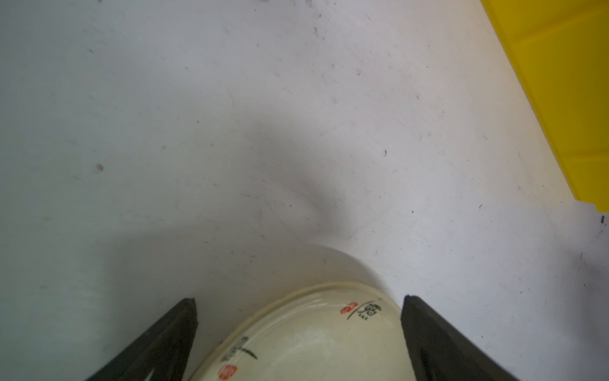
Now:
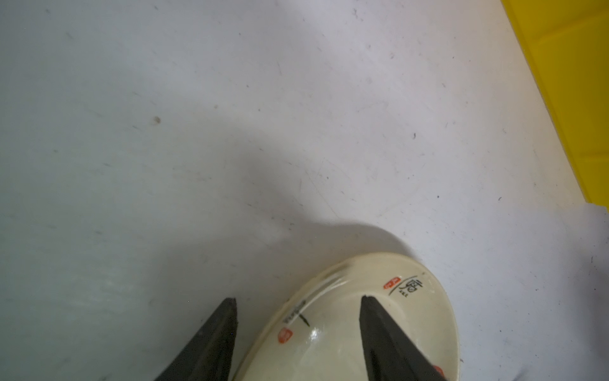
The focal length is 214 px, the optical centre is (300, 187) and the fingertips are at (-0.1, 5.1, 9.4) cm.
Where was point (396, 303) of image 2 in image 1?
[354, 327]
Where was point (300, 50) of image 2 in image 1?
[256, 78]
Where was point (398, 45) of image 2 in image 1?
[365, 60]
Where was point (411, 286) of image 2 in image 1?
[370, 310]
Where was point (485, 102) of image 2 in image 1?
[464, 109]
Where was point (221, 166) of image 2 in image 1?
[173, 206]
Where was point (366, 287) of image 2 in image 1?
[323, 313]
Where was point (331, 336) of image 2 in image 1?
[283, 368]
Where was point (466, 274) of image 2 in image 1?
[444, 285]
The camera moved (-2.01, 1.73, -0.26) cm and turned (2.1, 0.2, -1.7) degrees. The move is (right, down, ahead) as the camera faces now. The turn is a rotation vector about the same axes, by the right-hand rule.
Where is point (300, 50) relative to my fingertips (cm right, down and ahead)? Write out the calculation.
Match in image 1: (256, 78)
Lens distortion: small
With the camera's turn undone = (256, 78) rotated by (-2.1, -0.2, 1.7) degrees = (259, 86)
Shift in x = 259 - 300 = -41 px
Pixels from centre = 259 - 300 = -41 px
Depth = (focal length * move right - pixels from centre * move ahead) / shift = (214 * (-2.01) - (-41) * (-0.26)) / (-41) = (-430.14 - 10.66) / (-41) = -440.8 / (-41) = 10.8 cm
Right of the camera: about 0.0 cm
Down from the camera: about -6.5 cm
From the fingertips = (right, down, depth) - fingertips = (0.0, -6.5, 10.8) - (-0.1, 5.1, 9.4) = (0.1, -11.6, 1.4) cm
Would closing now pinch that exact spot? no
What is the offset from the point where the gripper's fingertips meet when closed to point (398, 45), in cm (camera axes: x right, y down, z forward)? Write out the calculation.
Match in image 1: (365, 60)
Lens distortion: small
With the camera's turn undone = (365, 60) rotated by (-2.1, -0.2, 1.7) degrees = (366, 72)
Shift in x = 366 - 398 = -32 px
Pixels from centre = 366 - 300 = 66 px
Depth = (focal length * move right - pixels from centre * move ahead) / shift = (214 * (-2.01) - 66 * (-0.26)) / (-32) = (-430.14 - (-17.16)) / (-32) = -412.98 / (-32) = 12.9 cm
Right of the camera: about 5.9 cm
Down from the camera: about -8.0 cm
From the fingertips = (right, down, depth) - fingertips = (5.9, -8.0, 12.9) - (-0.1, 5.1, 9.4) = (6.0, -13.1, 3.5) cm
Would closing now pinch that exact spot? no
